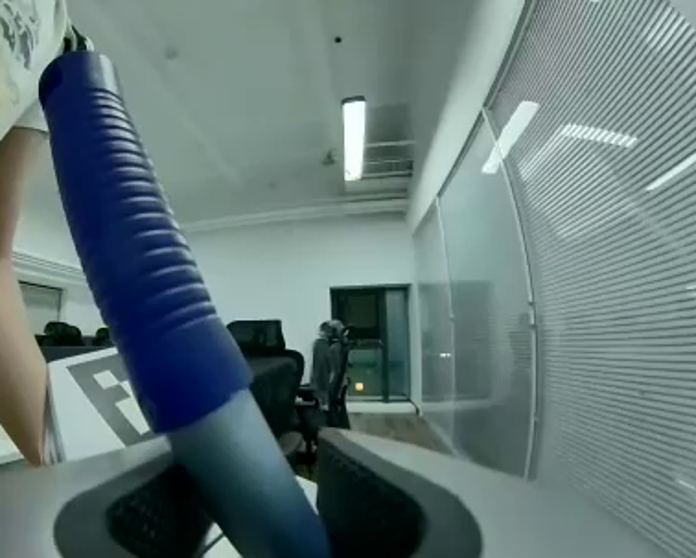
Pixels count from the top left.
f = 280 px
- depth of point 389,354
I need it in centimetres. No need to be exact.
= 452
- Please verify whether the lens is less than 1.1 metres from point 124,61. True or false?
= False
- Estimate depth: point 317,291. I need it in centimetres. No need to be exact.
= 450
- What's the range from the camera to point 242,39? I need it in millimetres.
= 2102
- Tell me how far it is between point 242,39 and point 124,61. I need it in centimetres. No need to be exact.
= 125
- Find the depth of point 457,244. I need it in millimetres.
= 2668
